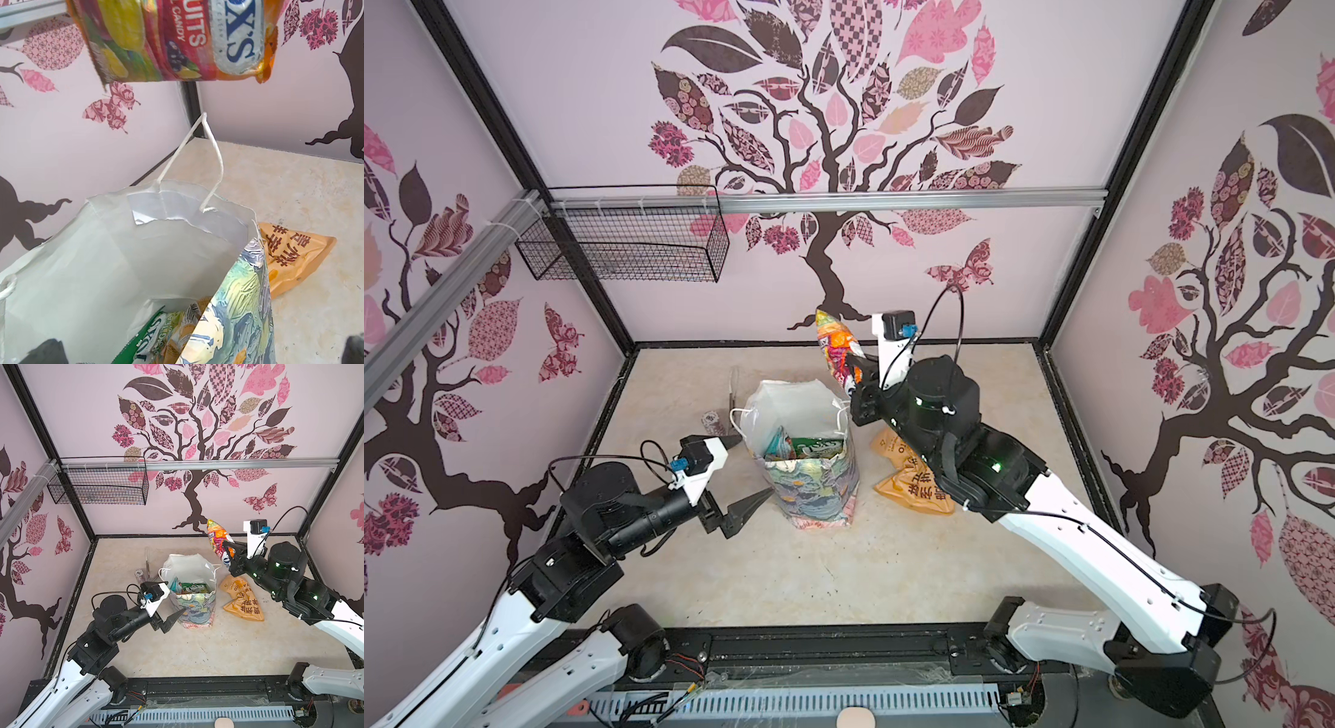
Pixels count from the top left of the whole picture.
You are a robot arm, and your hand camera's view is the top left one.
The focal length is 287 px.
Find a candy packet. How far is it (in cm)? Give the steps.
Pixel: (175, 14)
Edges: (70, 15), (280, 15)
Apparent size = 280 - 70 = 210 px
Real size: about 13.9 cm
Depth = focal length * real size / apparent size = 287 * 13.9 / 210 = 19.0 cm
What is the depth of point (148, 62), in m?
0.203
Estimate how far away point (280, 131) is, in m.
0.840
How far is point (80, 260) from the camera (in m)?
0.290
